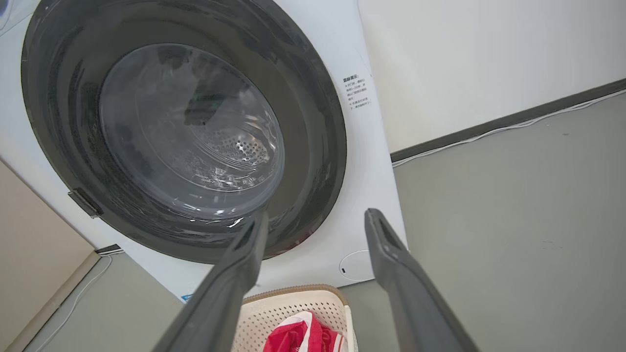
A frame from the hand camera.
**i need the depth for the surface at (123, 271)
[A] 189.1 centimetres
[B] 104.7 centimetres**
[B]

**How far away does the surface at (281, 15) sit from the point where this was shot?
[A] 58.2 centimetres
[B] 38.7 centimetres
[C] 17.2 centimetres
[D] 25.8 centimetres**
[D]

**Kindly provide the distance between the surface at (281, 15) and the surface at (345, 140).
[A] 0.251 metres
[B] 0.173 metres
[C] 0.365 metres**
[B]

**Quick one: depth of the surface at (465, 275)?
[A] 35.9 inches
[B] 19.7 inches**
[B]

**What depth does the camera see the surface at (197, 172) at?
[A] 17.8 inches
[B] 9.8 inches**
[A]

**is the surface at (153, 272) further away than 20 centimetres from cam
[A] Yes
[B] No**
[A]

